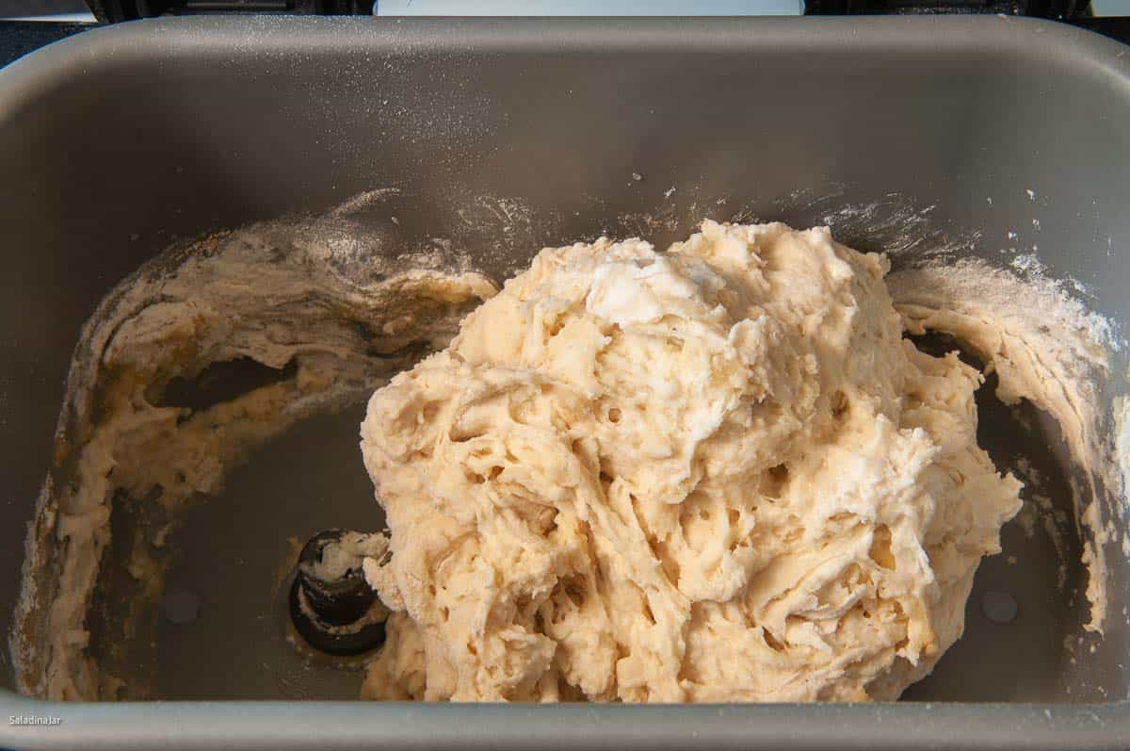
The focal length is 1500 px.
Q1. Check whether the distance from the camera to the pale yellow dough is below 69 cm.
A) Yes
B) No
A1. A

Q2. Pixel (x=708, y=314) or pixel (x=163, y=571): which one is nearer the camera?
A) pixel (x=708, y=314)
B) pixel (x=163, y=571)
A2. A

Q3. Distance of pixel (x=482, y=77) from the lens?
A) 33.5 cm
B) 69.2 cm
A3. A

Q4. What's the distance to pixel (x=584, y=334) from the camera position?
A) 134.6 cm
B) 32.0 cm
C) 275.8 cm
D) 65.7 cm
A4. B

